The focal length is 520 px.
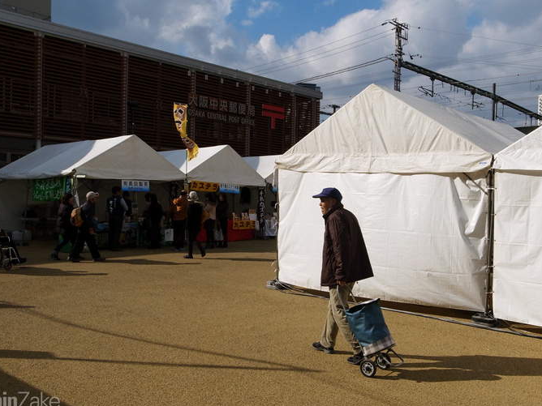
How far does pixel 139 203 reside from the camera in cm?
1954

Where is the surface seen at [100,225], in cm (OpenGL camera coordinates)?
(-473, -63, -1425)

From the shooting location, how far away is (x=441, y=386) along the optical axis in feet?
14.7

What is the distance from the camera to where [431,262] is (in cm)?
704

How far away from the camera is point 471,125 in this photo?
825 cm

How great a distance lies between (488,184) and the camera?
659 centimetres

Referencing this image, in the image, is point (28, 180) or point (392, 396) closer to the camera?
point (392, 396)

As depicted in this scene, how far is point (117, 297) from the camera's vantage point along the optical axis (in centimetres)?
801

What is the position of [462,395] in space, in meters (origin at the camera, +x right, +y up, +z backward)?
(1.60, -1.60, -4.32)

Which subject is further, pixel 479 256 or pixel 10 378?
pixel 479 256

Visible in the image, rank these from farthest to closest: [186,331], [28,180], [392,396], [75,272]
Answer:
[28,180]
[75,272]
[186,331]
[392,396]

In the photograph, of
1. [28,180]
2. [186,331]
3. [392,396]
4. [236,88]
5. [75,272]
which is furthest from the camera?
[236,88]

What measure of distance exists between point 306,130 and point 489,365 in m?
26.6

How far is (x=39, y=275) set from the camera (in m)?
9.83

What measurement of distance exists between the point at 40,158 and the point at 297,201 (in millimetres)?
11694

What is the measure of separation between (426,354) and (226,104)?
22475 mm

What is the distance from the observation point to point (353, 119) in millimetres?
8034

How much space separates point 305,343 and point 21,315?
375 cm

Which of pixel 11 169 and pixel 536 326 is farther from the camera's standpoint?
pixel 11 169

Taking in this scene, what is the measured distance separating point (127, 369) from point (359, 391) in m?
2.11

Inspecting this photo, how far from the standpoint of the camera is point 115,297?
7.95 m

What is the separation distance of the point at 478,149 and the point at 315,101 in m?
25.4

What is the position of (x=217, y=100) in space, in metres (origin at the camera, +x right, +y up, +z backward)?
(-2.74, 5.18, -26.11)
